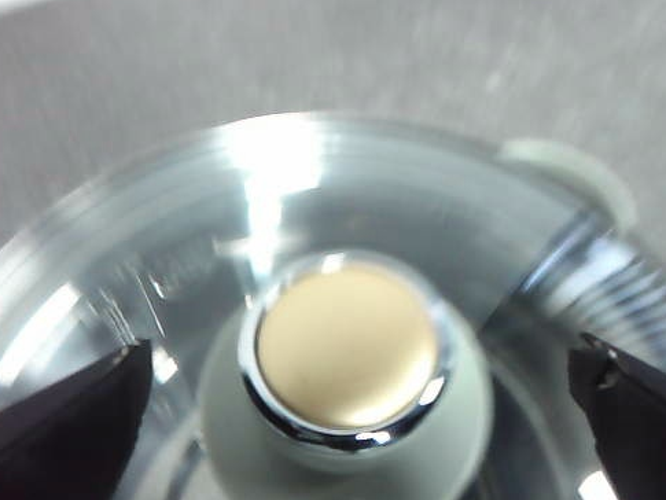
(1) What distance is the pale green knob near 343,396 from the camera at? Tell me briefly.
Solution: From the viewpoint of this photo, the pale green knob near 343,396 is 13.2 centimetres away.
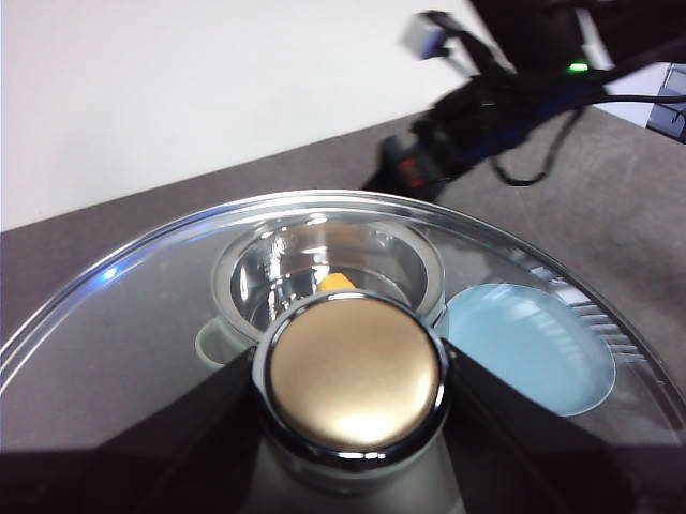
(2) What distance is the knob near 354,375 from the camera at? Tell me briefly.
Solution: From the viewpoint of this photo, the knob near 354,375 is 9.7 centimetres away.
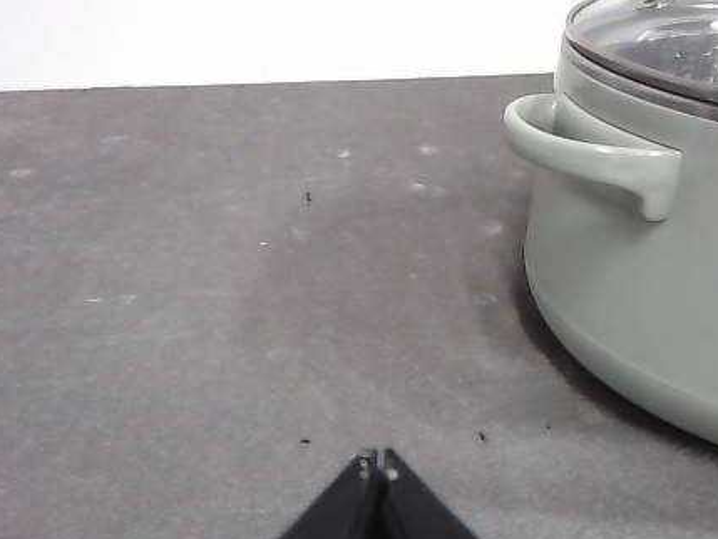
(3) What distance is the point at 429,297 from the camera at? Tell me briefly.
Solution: From the viewpoint of this photo, the point at 429,297 is 40.5 centimetres away.
